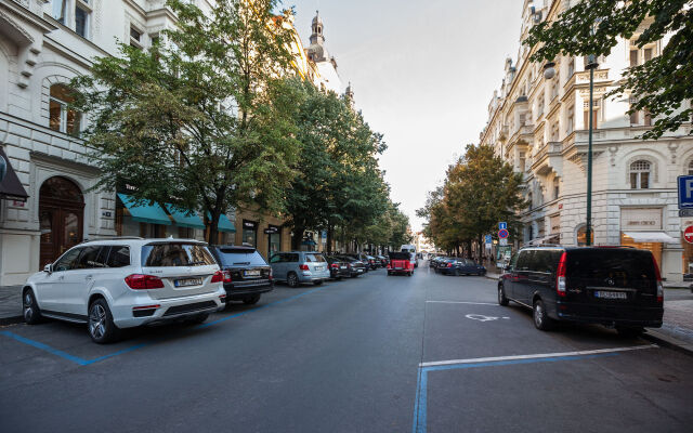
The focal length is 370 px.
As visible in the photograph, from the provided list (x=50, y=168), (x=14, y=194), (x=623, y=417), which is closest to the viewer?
(x=623, y=417)

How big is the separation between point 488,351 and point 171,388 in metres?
4.63

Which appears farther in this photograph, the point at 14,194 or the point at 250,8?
the point at 250,8

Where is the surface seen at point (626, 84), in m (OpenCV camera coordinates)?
(5.92, -2.78, 7.77)

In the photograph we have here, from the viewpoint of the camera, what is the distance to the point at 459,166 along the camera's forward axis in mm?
35531

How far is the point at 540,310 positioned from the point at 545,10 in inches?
1237

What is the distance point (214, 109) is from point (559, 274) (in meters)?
11.6

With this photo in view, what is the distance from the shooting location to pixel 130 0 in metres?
17.2

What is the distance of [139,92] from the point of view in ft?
35.7

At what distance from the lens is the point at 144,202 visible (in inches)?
612

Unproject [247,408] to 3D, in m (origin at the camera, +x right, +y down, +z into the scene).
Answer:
(-0.98, 1.90, 3.63)

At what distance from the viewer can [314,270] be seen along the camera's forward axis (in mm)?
16547

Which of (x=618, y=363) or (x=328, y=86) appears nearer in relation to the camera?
(x=618, y=363)

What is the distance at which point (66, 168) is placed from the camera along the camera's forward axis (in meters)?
14.0

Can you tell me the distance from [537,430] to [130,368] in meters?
4.85

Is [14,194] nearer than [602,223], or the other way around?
[14,194]

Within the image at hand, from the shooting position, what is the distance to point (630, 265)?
6875 mm

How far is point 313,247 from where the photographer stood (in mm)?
43406

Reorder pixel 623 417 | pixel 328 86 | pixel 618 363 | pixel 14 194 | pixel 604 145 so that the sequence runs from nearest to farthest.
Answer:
1. pixel 623 417
2. pixel 618 363
3. pixel 14 194
4. pixel 604 145
5. pixel 328 86

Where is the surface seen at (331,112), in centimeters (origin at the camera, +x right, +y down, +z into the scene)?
(-90, -646, 2273)

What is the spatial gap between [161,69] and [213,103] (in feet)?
6.28

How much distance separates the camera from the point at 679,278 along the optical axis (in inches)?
846

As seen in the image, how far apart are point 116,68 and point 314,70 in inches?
1409
